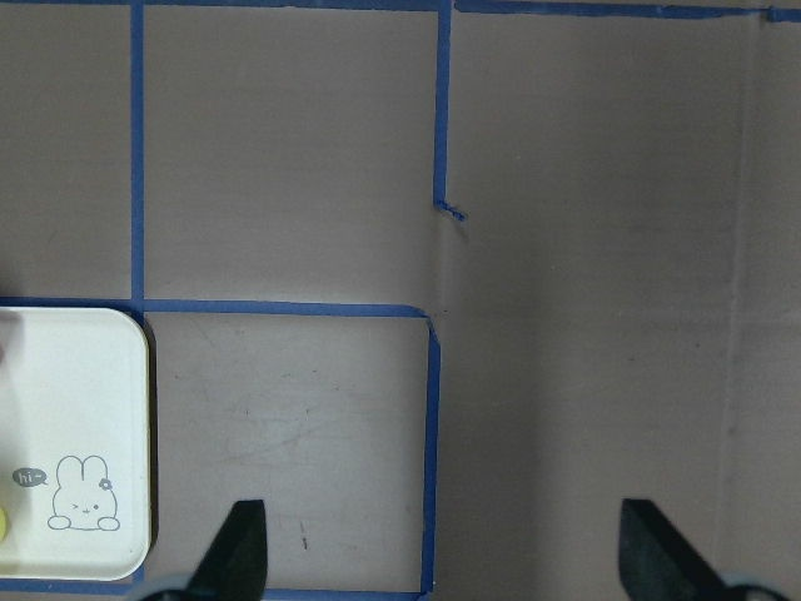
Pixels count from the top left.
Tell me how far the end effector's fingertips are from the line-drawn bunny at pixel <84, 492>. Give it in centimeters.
Something like 43.1 cm.
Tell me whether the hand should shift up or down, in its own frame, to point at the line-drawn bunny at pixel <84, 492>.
The gripper should go down.
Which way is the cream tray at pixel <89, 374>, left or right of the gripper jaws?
I'd say left.
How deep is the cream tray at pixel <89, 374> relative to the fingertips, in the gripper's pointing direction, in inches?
That'd be 12.0 in.
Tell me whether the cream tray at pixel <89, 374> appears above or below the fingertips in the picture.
The cream tray at pixel <89, 374> appears above the fingertips in the picture.
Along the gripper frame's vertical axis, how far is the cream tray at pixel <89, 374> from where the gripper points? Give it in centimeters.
It's 3.6 cm down in the gripper's frame.
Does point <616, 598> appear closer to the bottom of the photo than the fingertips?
Yes.
